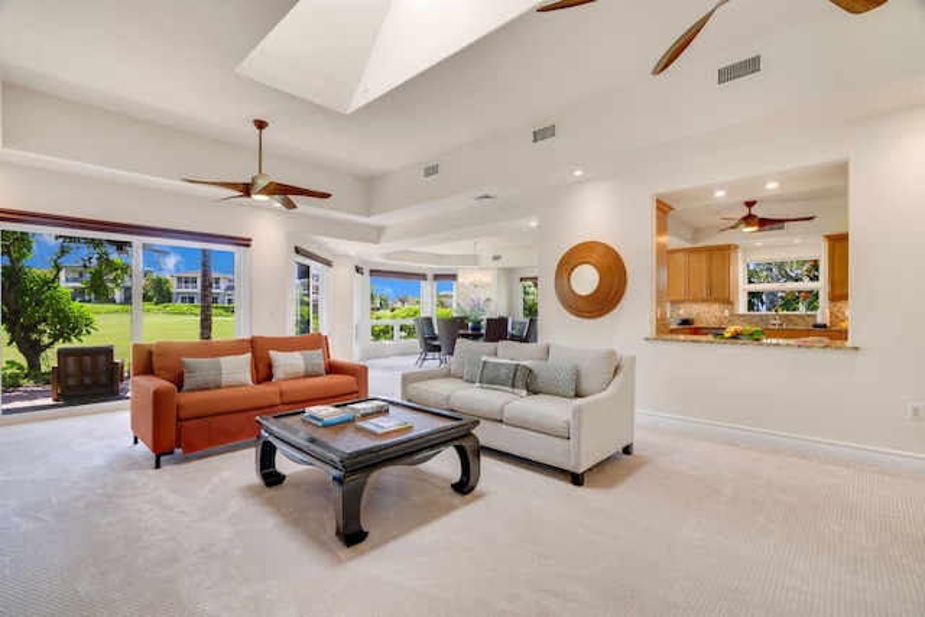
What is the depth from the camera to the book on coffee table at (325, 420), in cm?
275.2
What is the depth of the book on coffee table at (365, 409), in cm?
299.4
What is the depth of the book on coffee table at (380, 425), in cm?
259.8
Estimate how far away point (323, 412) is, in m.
2.87
